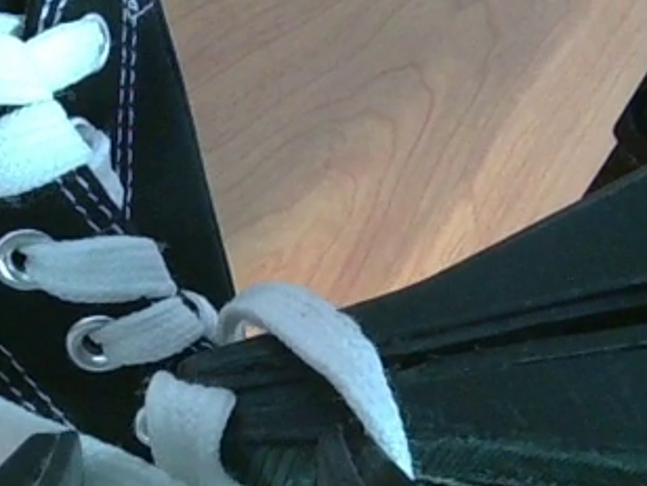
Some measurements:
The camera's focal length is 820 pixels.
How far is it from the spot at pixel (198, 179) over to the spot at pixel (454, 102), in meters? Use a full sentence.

The straight-line distance between the spot at pixel (198, 179) and the spot at pixel (454, 102) is 0.162 meters.

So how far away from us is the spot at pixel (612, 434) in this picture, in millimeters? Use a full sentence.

From the viewpoint of this photo, the spot at pixel (612, 434) is 96 millimeters away.

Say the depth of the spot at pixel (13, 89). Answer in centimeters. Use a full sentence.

Seen from the camera, the spot at pixel (13, 89) lies at a depth of 9.9 centimeters.

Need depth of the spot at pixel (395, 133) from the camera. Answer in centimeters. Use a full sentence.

In this image, the depth of the spot at pixel (395, 133) is roughly 26.5 centimeters.

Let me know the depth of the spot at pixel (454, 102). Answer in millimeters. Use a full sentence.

Along the camera's viewing axis, the spot at pixel (454, 102) is 297 millimeters out.

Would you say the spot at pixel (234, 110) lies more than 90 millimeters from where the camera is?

yes

